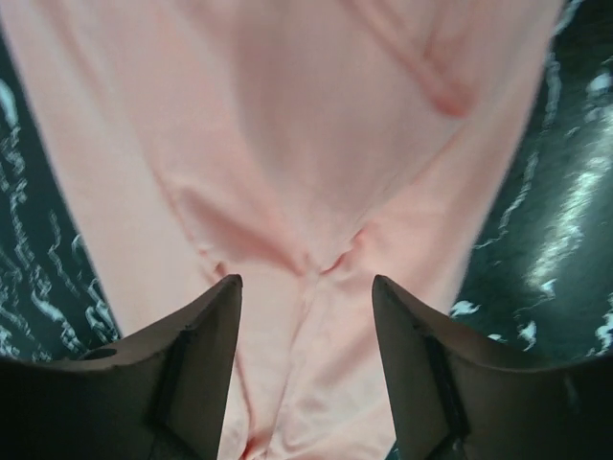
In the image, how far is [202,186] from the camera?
21.9 centimetres

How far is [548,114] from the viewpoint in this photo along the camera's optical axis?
0.530 feet

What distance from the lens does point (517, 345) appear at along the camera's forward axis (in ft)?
0.747

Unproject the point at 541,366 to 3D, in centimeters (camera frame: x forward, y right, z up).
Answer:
(6.3, 3.9, -2.2)

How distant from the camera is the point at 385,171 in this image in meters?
0.187

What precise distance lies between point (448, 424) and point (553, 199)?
152 millimetres

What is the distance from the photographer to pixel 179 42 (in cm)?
18.0

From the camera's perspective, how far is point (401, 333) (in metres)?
0.103

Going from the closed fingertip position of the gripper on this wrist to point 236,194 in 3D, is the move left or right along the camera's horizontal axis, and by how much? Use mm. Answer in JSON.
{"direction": "left", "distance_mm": 41}

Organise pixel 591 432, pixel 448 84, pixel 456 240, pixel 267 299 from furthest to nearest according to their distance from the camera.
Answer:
pixel 267 299 > pixel 456 240 > pixel 448 84 > pixel 591 432

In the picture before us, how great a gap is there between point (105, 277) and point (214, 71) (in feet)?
0.578

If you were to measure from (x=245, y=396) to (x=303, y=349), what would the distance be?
0.317ft

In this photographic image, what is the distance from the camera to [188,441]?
8.4 cm

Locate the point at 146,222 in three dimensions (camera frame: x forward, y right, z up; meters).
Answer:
(0.247, -0.109, 0.007)

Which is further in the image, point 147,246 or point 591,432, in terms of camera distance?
point 147,246

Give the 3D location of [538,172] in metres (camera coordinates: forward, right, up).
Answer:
(0.174, 0.107, 0.029)

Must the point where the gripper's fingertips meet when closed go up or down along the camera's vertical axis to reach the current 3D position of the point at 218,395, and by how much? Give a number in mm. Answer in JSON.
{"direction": "down", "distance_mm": 28}

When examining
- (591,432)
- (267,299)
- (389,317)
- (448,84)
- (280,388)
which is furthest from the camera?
(280,388)

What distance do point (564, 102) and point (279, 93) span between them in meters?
0.125

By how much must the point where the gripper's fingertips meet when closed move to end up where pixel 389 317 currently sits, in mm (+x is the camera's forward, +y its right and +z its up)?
(-31, 27, -7)

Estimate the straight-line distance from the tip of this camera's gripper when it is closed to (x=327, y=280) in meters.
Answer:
0.082

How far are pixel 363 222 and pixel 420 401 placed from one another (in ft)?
0.409

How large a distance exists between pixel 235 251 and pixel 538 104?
17.9 centimetres

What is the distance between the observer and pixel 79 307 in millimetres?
320

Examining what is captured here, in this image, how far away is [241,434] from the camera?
13.52 inches

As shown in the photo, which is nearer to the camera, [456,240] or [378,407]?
[456,240]

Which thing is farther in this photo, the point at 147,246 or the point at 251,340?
the point at 251,340
